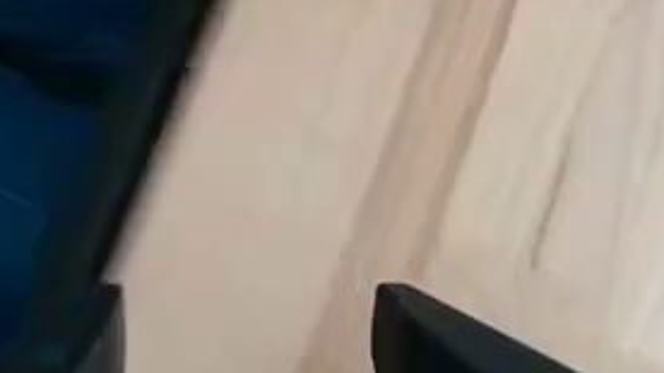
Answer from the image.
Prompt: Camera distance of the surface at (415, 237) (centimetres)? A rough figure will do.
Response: About 24 centimetres.

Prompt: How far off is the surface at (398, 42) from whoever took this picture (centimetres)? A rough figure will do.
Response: About 26 centimetres.

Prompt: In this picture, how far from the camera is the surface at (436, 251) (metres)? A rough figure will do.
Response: Maybe 0.24 metres.

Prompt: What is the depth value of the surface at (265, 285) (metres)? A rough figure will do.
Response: 0.24 metres, roughly.

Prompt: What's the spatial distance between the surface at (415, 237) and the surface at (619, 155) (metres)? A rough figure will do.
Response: About 0.06 metres, straight-line.

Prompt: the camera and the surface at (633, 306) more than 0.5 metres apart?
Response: No.

